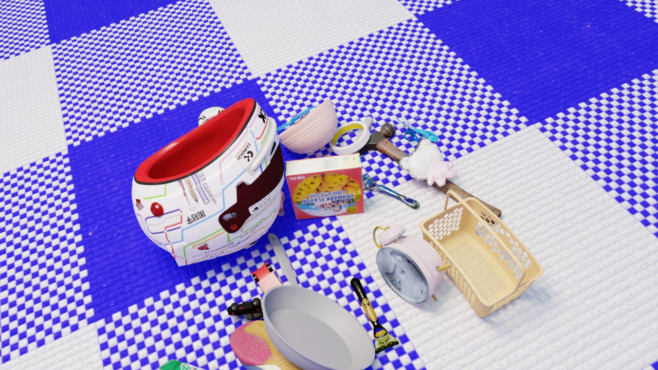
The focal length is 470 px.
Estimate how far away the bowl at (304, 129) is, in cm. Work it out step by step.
Opposite edges: (282, 144), (334, 107)
Physical size ≈ 14.2 cm
Size in the image = √((334 - 282)² + (144 - 107)²) = 64 px
Distance from the camera = focal length × physical size / size in the image = 470 × 14.2 / 64 = 104.3 cm
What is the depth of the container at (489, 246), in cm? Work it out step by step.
Opposite edges: (448, 190), (525, 290)
Physical size ≈ 21.4 cm
Size in the image = √((525 - 448)² + (290 - 190)²) = 126 px
Distance from the camera = focal length × physical size / size in the image = 470 × 21.4 / 126 = 79.8 cm
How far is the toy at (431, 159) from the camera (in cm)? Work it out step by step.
Opposite edges: (419, 141), (455, 177)
Physical size ≈ 10.3 cm
Size in the image = √((455 - 419)² + (177 - 141)²) = 51 px
Distance from the camera = focal length × physical size / size in the image = 470 × 10.3 / 51 = 94.9 cm
